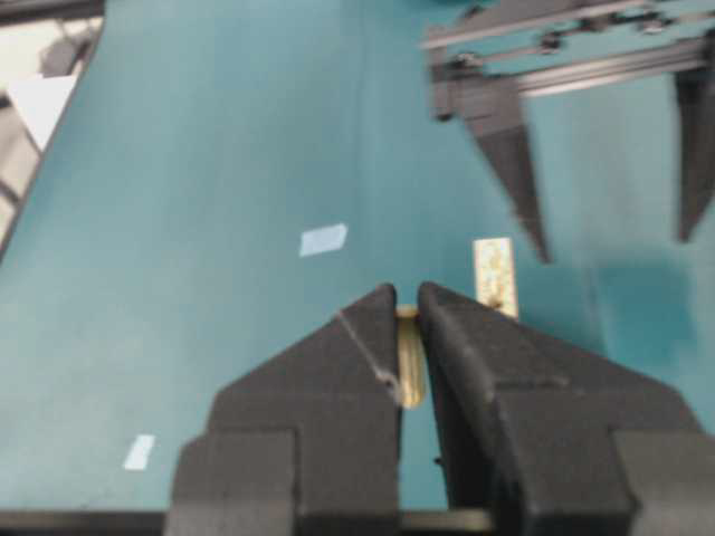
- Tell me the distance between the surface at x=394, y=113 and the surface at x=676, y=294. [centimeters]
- 21.8 centimeters
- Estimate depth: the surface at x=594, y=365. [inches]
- 3.7 inches
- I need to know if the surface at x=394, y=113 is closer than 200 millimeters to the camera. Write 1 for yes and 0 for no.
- 0
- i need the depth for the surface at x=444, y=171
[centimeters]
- 43.6 centimeters
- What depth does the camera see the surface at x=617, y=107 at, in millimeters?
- 440 millimeters
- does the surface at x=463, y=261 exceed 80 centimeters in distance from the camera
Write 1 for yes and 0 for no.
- 0
